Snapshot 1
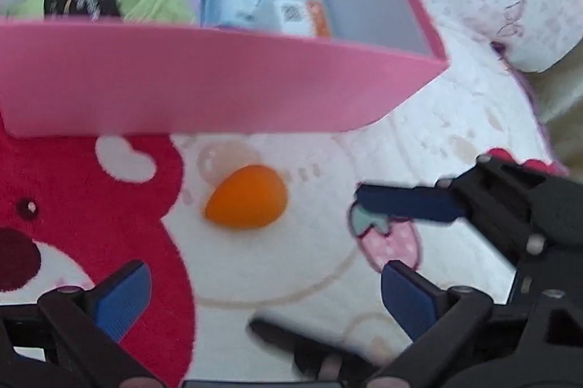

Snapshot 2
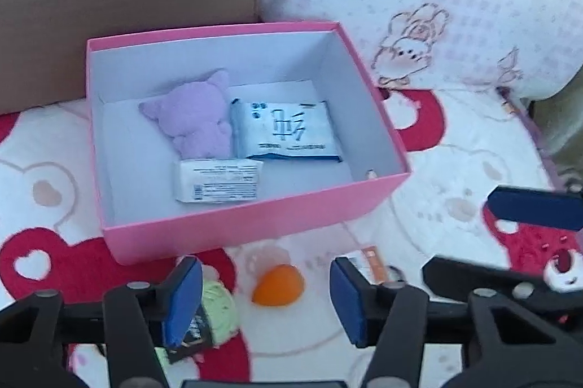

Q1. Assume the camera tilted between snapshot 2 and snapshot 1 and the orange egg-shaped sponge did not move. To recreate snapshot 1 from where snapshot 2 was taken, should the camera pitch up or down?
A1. Down.

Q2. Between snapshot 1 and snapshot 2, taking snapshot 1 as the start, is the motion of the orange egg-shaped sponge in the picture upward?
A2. No.

